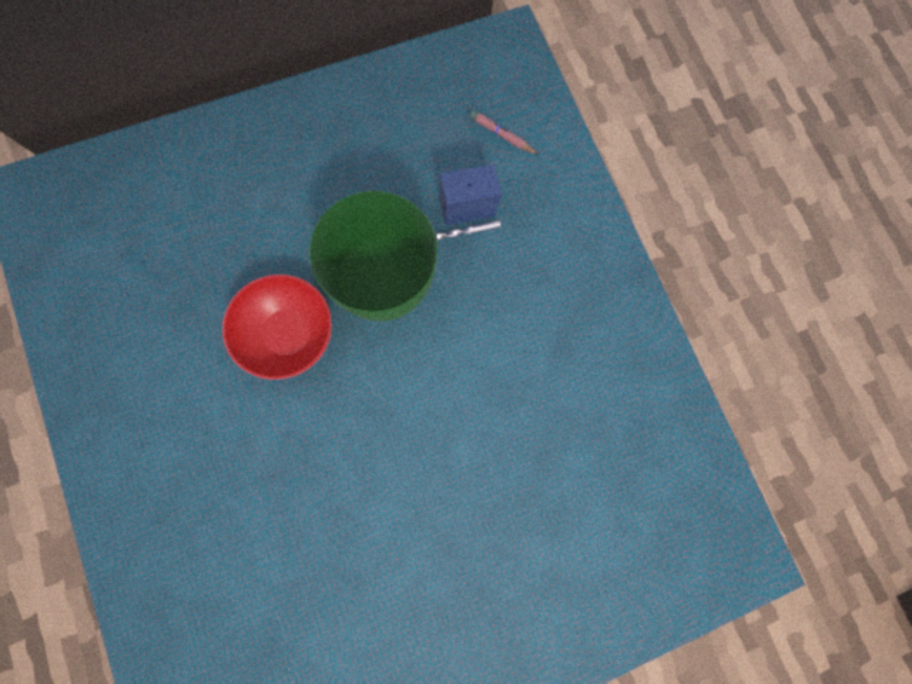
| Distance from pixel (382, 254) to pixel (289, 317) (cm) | 16.5 cm |
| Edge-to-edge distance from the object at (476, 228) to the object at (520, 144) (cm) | 12.7 cm |
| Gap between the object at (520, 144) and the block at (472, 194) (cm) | 8.5 cm |
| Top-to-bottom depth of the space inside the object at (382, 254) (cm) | 11.5 cm |
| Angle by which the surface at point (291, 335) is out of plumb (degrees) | 90 deg |
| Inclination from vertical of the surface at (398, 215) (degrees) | 6 deg |
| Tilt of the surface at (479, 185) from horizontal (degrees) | 0 deg |
